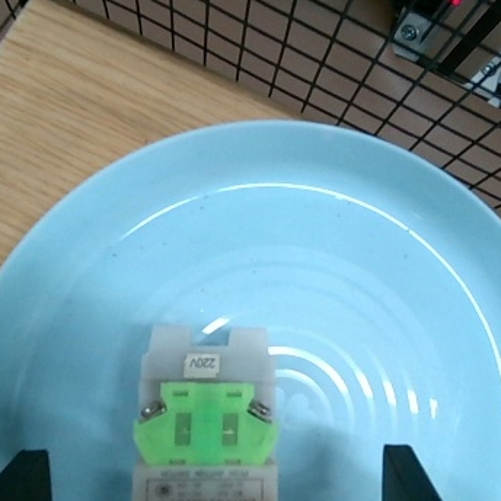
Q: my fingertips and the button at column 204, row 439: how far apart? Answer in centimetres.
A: 2.3 centimetres
